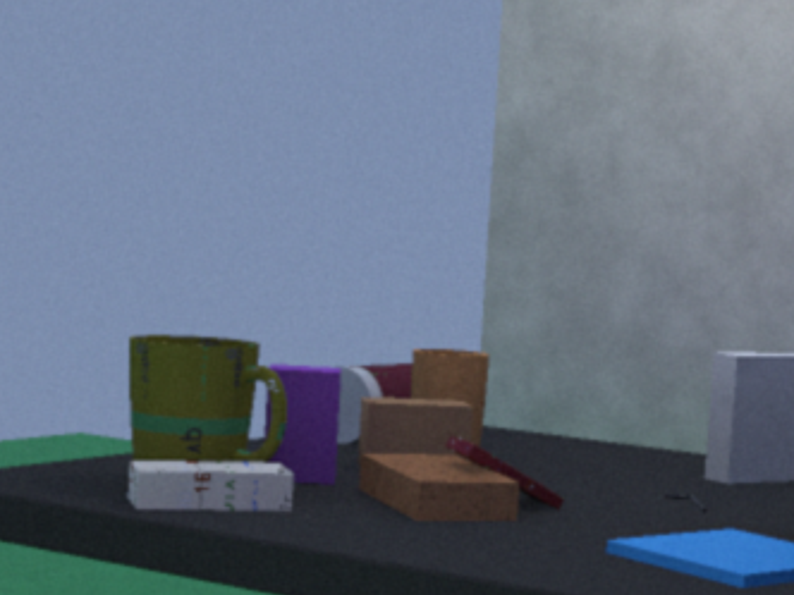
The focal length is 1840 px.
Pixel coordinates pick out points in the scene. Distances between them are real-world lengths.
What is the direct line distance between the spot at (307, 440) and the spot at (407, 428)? 4.2 inches
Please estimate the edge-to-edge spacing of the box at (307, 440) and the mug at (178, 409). 0.7 inches
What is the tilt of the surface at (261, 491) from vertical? 0 degrees
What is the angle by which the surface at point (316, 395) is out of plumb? 0 degrees
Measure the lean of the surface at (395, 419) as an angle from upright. 0 degrees
